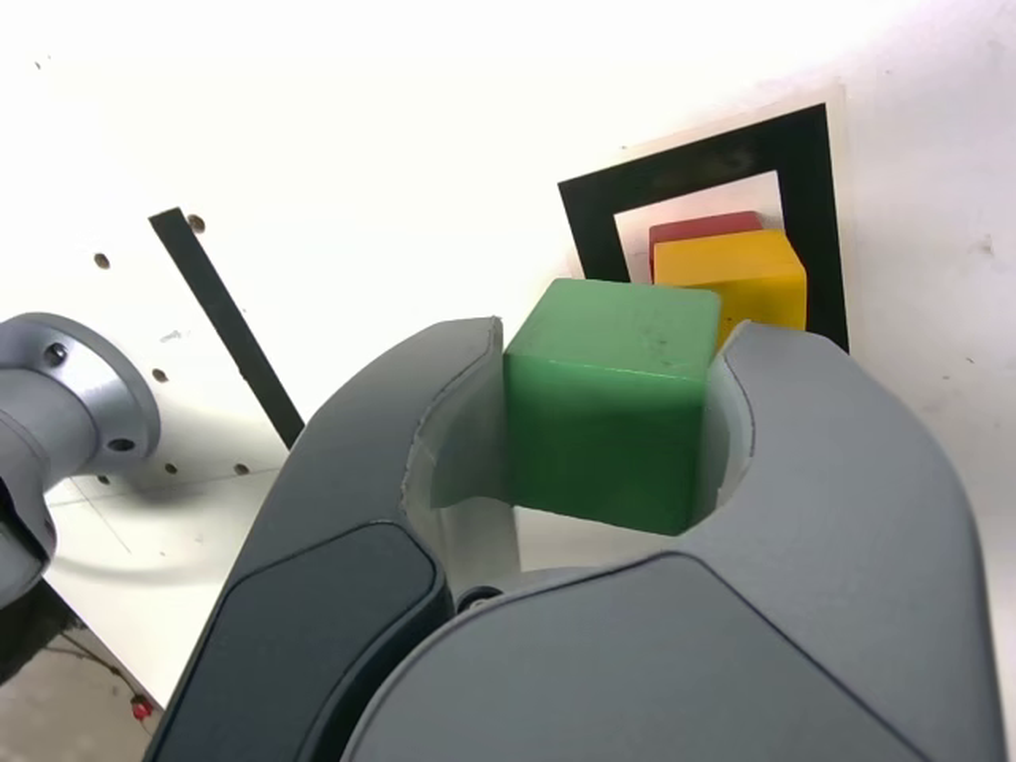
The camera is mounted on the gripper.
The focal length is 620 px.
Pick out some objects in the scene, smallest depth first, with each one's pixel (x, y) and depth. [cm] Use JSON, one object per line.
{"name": "yellow cube", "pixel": [756, 275], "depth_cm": 17.1}
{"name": "red cube", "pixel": [743, 221], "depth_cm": 23.0}

